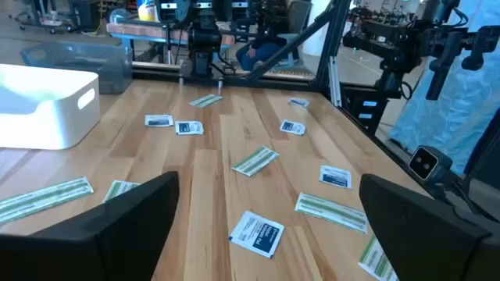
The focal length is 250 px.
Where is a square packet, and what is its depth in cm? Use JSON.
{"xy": [258, 232], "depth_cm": 28.5}
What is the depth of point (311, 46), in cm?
76.7
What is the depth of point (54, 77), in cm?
43.4
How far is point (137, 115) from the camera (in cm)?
49.7
